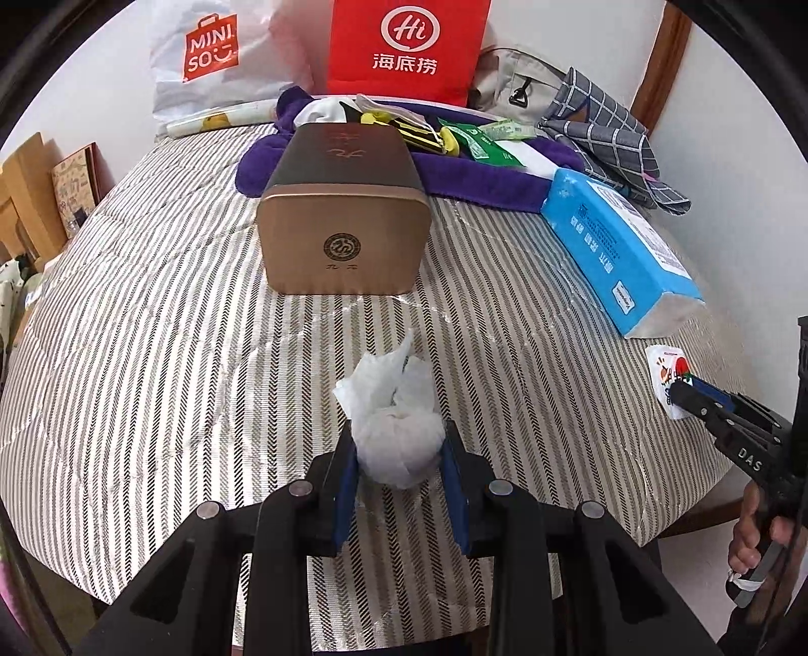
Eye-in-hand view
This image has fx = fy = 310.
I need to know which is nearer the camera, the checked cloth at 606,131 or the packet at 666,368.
the packet
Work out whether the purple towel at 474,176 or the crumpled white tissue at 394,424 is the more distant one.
the purple towel
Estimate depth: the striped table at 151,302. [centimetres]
14.8 centimetres
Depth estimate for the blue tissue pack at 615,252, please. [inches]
7.2 inches
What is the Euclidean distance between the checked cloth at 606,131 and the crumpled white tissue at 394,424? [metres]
0.484 metres
